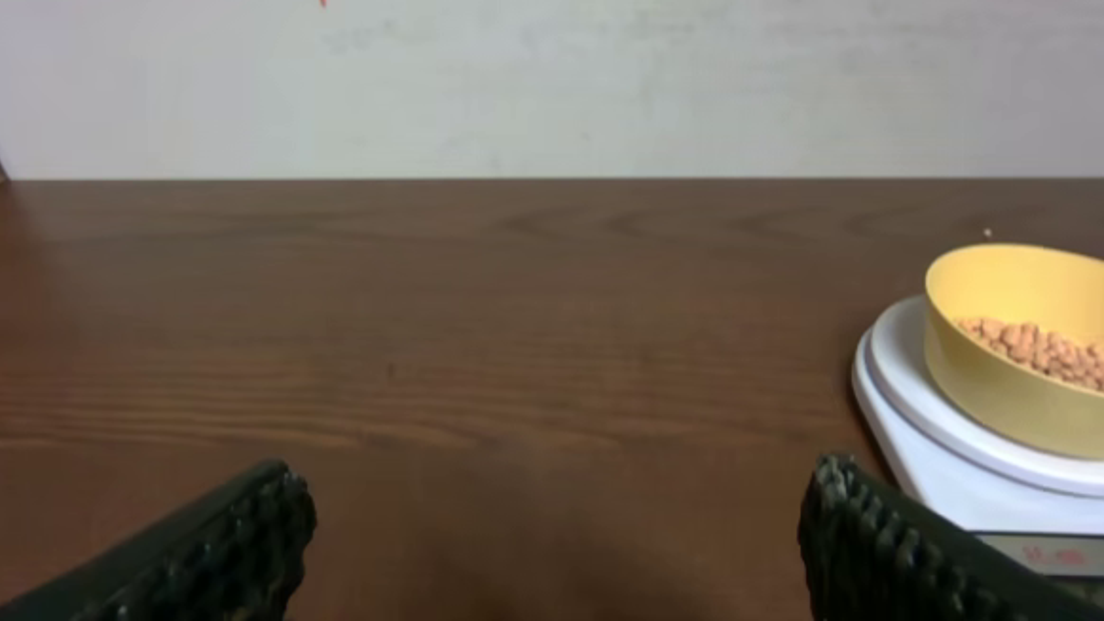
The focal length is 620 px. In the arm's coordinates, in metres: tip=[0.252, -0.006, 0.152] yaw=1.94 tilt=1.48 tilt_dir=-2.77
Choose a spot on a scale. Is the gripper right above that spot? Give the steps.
Scale: pixel (1070, 513)
Going straight down, the gripper lands: below the picture
Offset right in the picture ≈ 0.216 m
Offset up in the picture ≈ 0.106 m
Picture right, in the arm's axes = (cos(yaw), sin(yaw)) = (cos(1.94), sin(1.94)) = (-0.361, 0.933)
Picture up, in the arm's axes = (-sin(yaw), cos(yaw)) = (-0.933, -0.361)
Move = offset right × picture right + offset up × picture up = 0.216 × (-0.361, 0.933) + 0.106 × (-0.933, -0.361) = (-0.177, 0.163) m
Target = tip + move = (0.252, -0.006) + (-0.177, 0.163) = (0.075, 0.157) m
Distance to move = √((-0.177)² + 0.163²) = 0.241 m
Lined up (within 0.02 m)? 0.241 ≥ 0.02, so no
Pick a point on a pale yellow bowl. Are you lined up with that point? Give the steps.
Pale yellow bowl: pixel (1010, 282)
Going straight down, the gripper lands: below the picture
Offset right in the picture ≈ 0.240 m
Offset up in the picture ≈ 0.217 m
Picture right, in the arm's axes = (cos(yaw), sin(yaw)) = (cos(1.94), sin(1.94)) = (-0.361, 0.933)
Picture up, in the arm's axes = (-sin(yaw), cos(yaw)) = (-0.933, -0.361)
Move = offset right × picture right + offset up × picture up = 0.240 × (-0.361, 0.933) + 0.217 × (-0.933, -0.361) = (-0.289, 0.146) m
Target = tip + move = (0.252, -0.006) + (-0.289, 0.146) = (-0.037, 0.140) m
Distance to move = √((-0.289)² + 0.146²) = 0.324 m
Lined up (within 0.02 m)? 0.324 ≥ 0.02, so no
